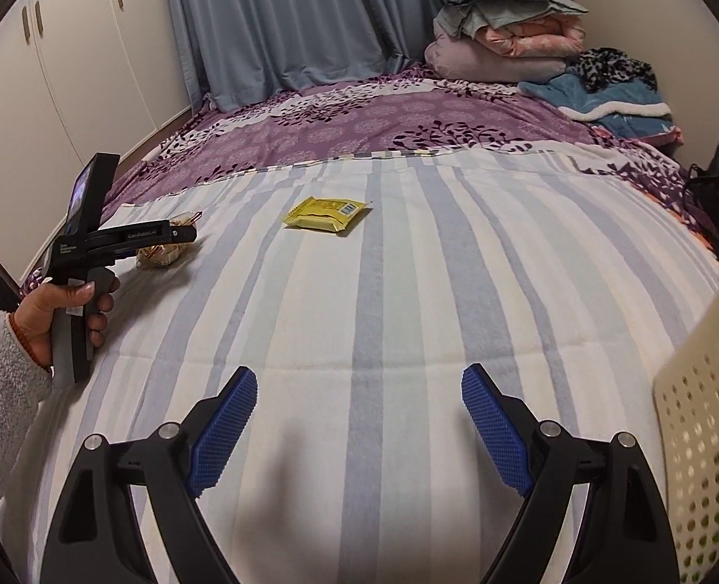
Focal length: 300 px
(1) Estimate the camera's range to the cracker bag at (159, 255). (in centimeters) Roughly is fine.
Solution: approximately 28 cm
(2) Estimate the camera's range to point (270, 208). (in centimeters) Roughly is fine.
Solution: approximately 34 cm
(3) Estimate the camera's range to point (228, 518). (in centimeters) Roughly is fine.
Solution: approximately 11 cm
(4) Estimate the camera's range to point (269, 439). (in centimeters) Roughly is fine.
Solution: approximately 14 cm
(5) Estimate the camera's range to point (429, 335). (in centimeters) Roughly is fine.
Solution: approximately 17 cm
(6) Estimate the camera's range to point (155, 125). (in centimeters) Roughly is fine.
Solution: approximately 91 cm
